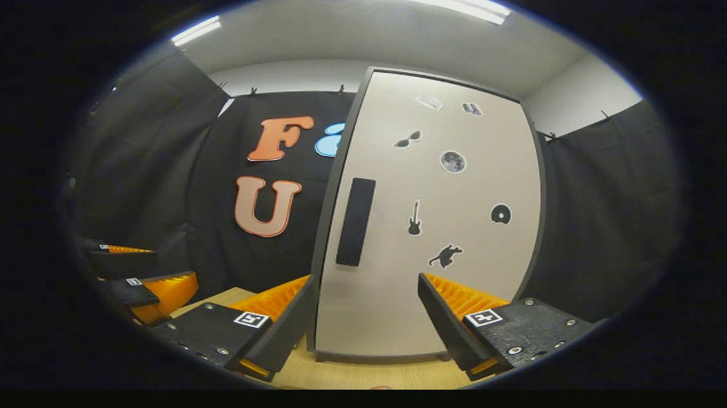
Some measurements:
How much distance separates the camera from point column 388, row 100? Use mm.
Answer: 334 mm
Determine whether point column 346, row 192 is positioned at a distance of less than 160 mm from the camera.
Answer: No
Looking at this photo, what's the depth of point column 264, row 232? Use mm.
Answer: 785 mm
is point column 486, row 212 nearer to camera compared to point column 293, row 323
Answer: No
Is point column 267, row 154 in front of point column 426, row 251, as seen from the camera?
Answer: No
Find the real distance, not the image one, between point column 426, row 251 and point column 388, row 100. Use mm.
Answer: 304 mm
